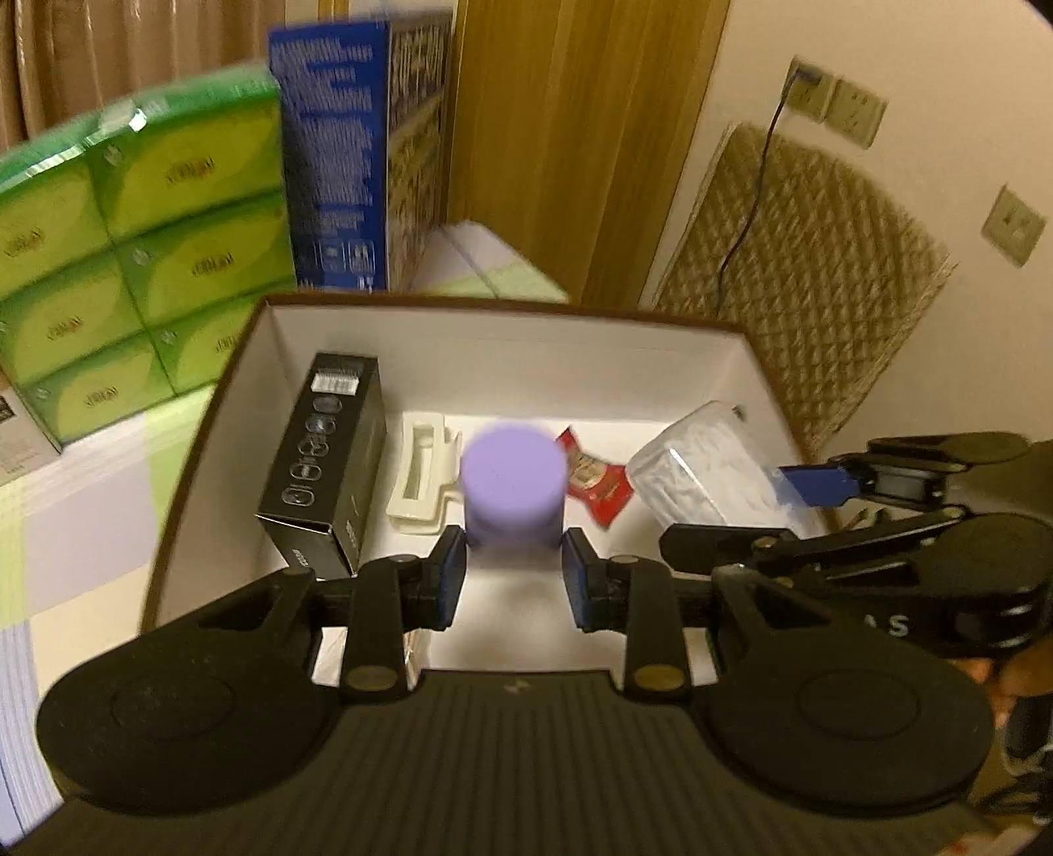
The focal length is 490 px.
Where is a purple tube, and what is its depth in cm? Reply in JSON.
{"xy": [513, 484], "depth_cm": 12.7}
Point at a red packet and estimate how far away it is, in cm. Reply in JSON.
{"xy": [596, 481], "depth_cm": 33.2}
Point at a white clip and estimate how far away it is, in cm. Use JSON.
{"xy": [422, 473], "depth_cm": 32.4}
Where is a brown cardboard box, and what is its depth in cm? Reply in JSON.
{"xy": [501, 309], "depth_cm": 30.5}
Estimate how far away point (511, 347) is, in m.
0.330
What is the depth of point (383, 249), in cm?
36.7
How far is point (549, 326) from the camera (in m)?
0.317
